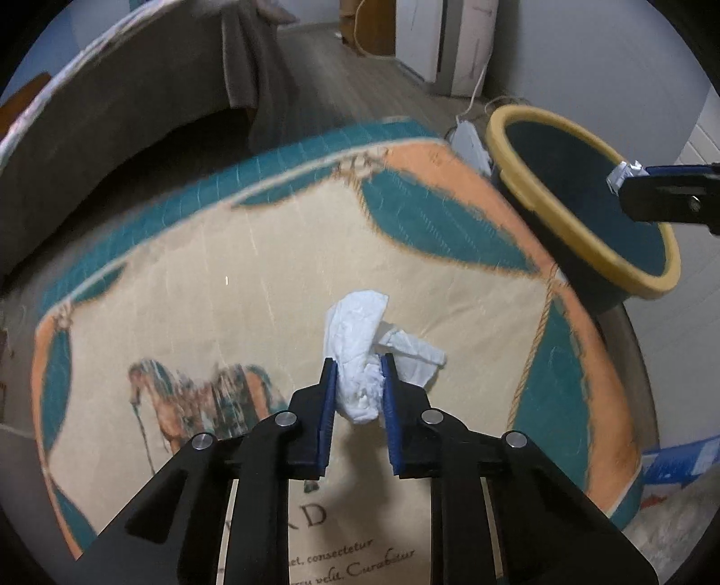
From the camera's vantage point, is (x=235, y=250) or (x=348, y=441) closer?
(x=348, y=441)

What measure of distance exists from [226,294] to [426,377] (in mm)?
130

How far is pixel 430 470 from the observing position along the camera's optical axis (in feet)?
0.21

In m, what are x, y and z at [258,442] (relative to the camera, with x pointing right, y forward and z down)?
(-0.028, 0.066, 0.040)

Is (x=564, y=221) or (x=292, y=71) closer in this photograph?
(x=564, y=221)

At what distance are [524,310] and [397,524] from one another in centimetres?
13.6

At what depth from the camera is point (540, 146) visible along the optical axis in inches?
10.28

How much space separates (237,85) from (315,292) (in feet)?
1.85

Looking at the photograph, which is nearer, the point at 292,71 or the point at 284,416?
the point at 284,416

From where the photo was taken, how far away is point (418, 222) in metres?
0.18

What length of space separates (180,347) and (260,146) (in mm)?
603

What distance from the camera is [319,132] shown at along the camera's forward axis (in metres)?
0.64

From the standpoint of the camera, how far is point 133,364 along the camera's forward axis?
143mm

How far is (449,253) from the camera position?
16.4 cm

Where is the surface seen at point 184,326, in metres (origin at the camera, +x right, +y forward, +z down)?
(-0.115, 0.155, 0.019)

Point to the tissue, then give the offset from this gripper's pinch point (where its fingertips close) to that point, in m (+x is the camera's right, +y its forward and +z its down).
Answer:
(360, 341), offset (0.000, -0.012, -0.016)

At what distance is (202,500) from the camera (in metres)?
0.04

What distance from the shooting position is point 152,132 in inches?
17.76
